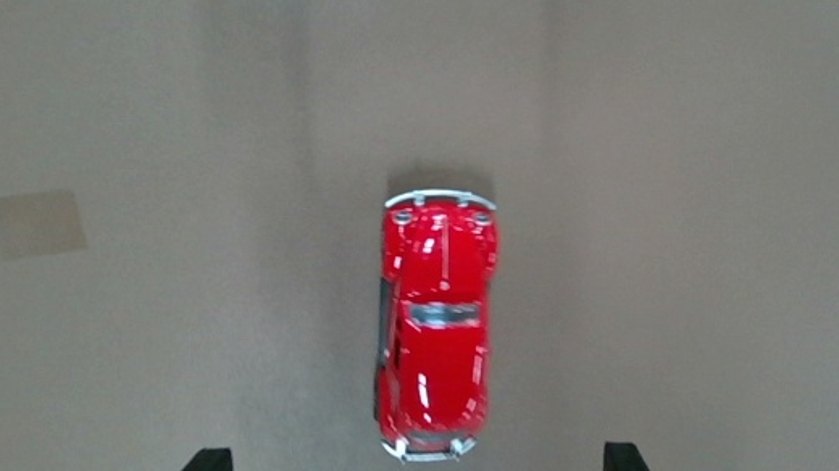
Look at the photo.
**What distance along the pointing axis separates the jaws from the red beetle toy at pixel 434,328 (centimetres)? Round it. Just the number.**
7

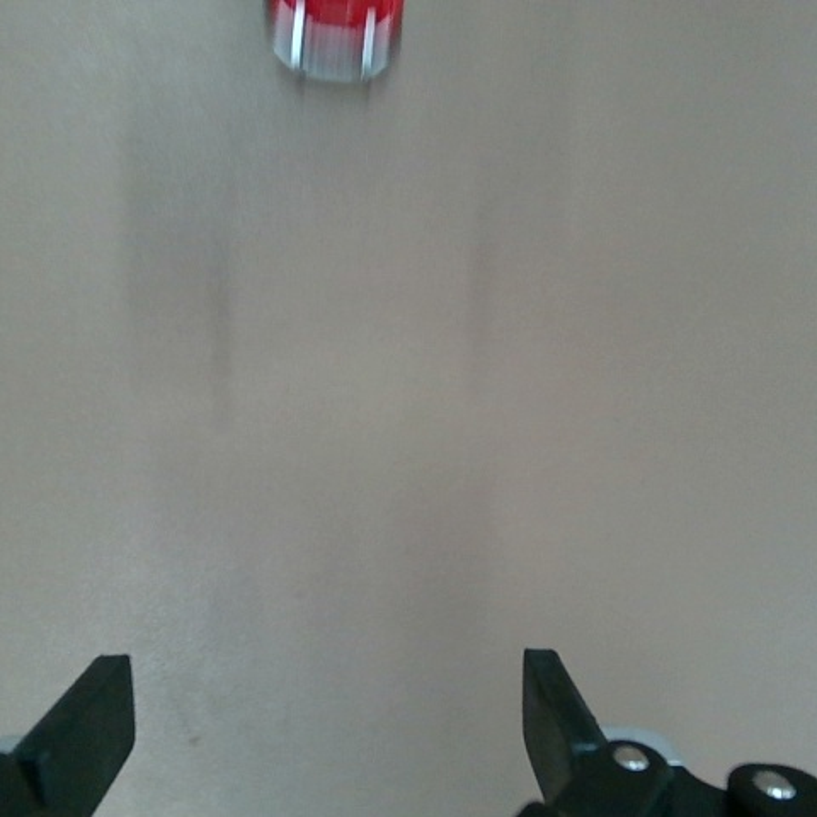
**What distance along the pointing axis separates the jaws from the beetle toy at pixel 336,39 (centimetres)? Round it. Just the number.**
7

